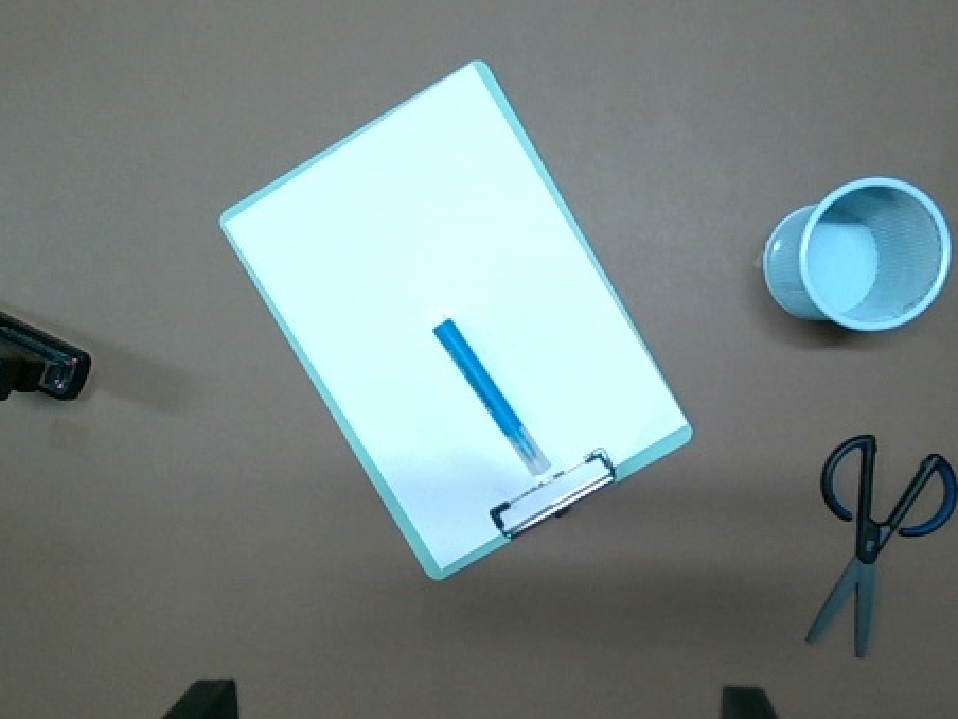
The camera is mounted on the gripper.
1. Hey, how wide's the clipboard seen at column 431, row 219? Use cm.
Approx. 22.1 centimetres.
